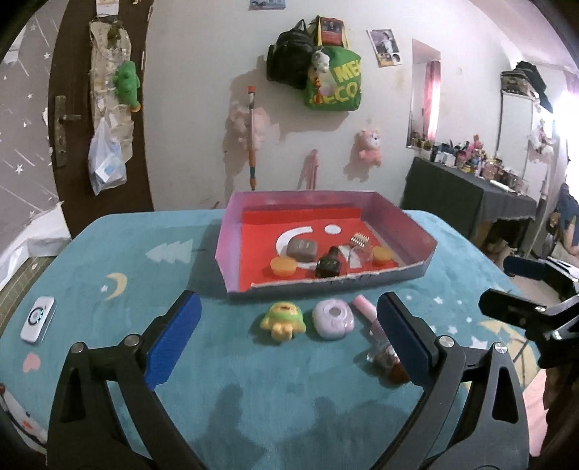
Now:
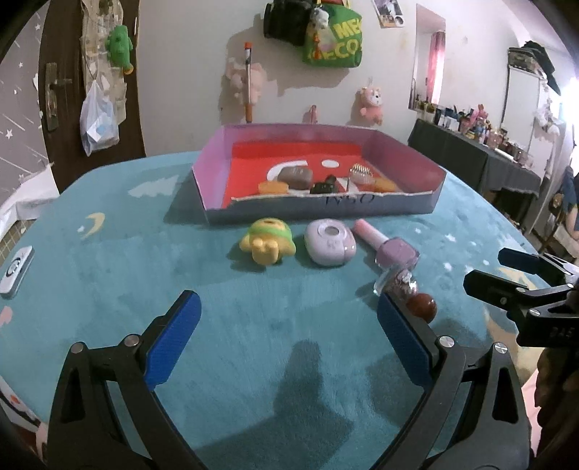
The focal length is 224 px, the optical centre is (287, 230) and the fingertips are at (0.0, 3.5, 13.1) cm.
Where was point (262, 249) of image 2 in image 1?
[280, 331]
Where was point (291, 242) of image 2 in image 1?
[302, 323]
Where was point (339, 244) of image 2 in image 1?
[340, 323]
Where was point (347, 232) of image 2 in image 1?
[347, 311]
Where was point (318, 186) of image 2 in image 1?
[322, 262]
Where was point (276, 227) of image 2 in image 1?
[290, 313]
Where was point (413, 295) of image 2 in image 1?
[397, 363]
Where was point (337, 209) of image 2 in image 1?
[339, 286]
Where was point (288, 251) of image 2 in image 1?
[300, 330]
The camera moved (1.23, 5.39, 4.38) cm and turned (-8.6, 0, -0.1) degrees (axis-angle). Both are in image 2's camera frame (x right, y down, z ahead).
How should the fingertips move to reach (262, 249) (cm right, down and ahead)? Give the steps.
Same point in image 1: (280, 331)
Lens distortion: too large to triangulate
Depth: about 17.5 cm
Right of the camera = (x - centre x) * depth / focal length = (262 - 287) * 17.5 / 224 = -2.0 cm
Down from the camera = (y - centre y) * depth / focal length = (249 - 230) * 17.5 / 224 = 1.5 cm
Offset = (right, down, depth) - fingertips = (-2.0, 1.5, 17.5) - (0.0, 3.5, 13.1) = (-2.0, -2.0, 4.4) cm
Between the fingers? no
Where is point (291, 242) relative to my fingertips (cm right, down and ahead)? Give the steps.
Same point in image 1: (302, 323)
Lens distortion: too large to triangulate
Depth: about 18.6 cm
Right of the camera = (x - centre x) * depth / focal length = (291 - 287) * 18.6 / 224 = 0.3 cm
Down from the camera = (y - centre y) * depth / focal length = (242 - 230) * 18.6 / 224 = 1.0 cm
Offset = (right, down, depth) - fingertips = (0.3, 1.0, 18.6) - (0.0, 3.5, 13.1) = (0.3, -2.5, 5.5) cm
Between the fingers? no
